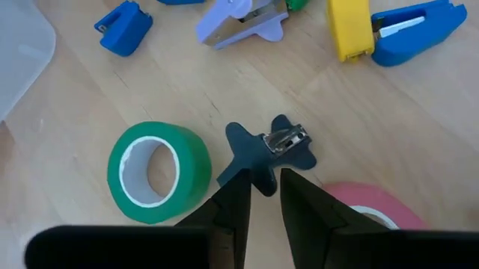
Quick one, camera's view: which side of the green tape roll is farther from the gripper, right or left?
left
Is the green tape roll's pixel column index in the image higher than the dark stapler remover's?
no
